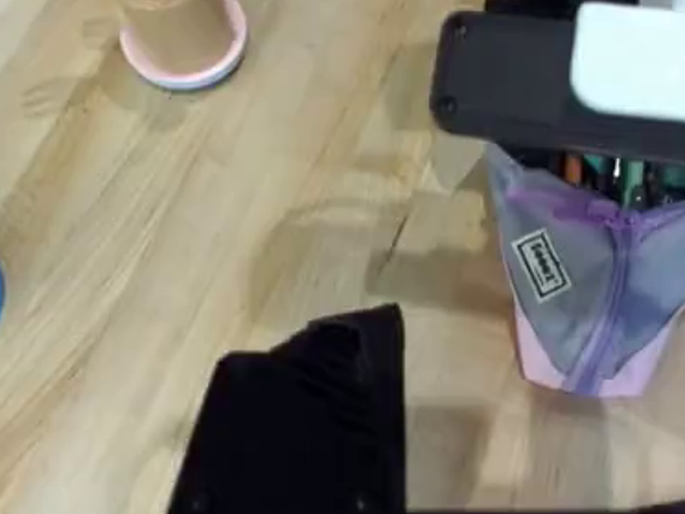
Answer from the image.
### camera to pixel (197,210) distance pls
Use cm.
About 42.3 centimetres.

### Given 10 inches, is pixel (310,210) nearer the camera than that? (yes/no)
No.

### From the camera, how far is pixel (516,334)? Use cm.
About 39.2 centimetres.

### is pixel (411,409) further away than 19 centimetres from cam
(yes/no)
Yes.

